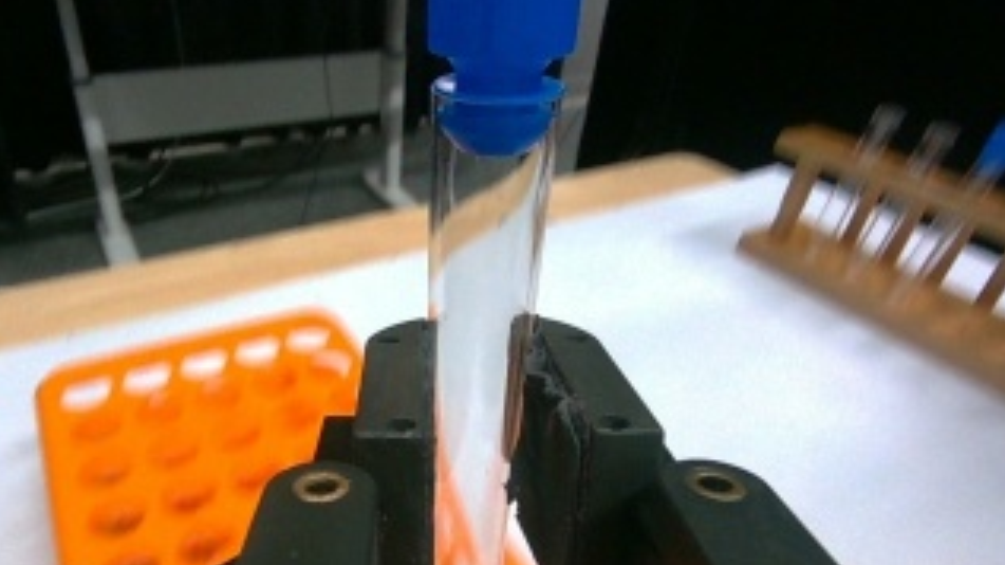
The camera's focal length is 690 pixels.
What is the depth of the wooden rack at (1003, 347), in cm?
36.7
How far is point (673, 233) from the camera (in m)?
0.508
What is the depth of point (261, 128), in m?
2.170
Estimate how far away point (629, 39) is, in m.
1.410
